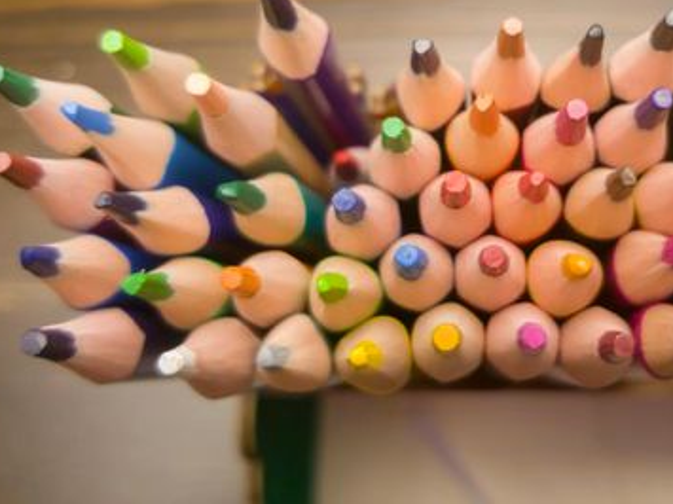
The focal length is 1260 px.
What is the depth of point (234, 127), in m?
0.128
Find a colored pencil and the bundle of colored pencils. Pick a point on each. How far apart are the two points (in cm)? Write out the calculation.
Colored pencil: at (148, 152), depth ~ 12.6 cm
Bundle of colored pencils: at (410, 215), depth ~ 13.4 cm
Difference in the image plane ~ 2.6 cm
Depth difference = 13.4 - 12.6 = 0.8 cm
Total distance = sqrt(difference in the image plane**2 + depth difference**2) = sqrt(2.6**2 + 0.8**2) = 2.7 cm
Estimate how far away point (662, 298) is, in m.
0.130
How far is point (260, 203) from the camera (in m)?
0.124
